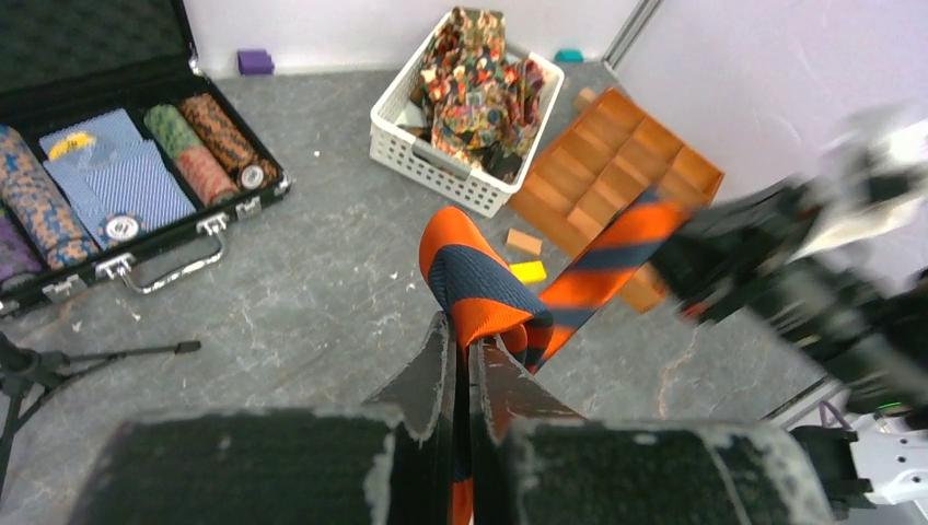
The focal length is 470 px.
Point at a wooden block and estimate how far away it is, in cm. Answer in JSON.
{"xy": [520, 241], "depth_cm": 65.1}
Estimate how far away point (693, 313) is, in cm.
32.2
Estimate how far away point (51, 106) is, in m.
0.505
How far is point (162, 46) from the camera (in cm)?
55.5
